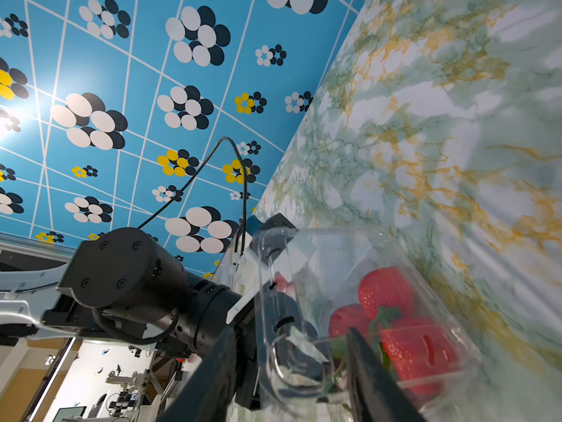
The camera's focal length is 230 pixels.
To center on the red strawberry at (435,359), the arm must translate right.
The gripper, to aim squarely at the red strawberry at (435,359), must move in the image down.
